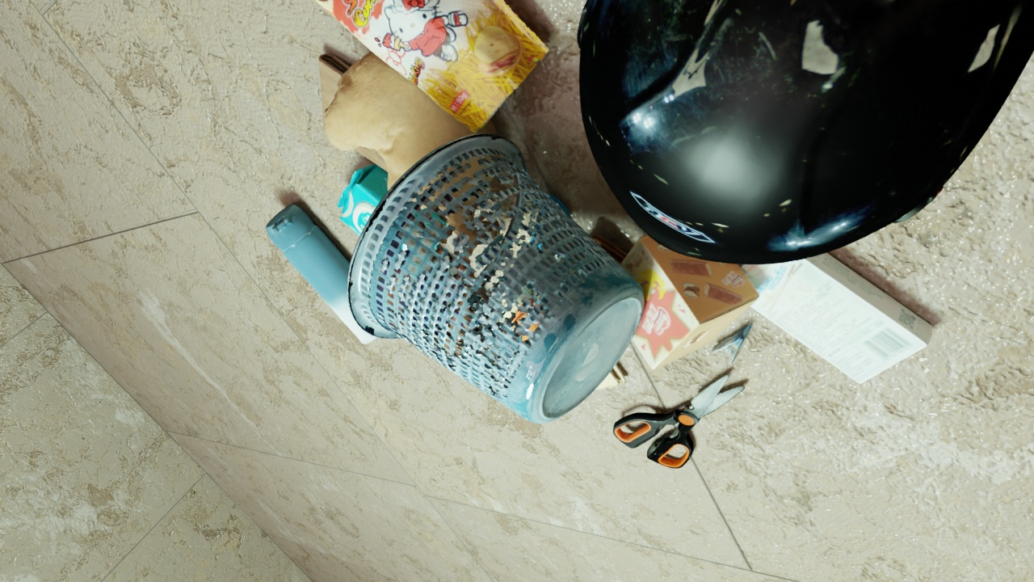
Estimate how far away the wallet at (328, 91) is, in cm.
81.4
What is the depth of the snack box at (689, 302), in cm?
68.0
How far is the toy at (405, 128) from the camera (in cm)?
73.7
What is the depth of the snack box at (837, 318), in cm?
65.4
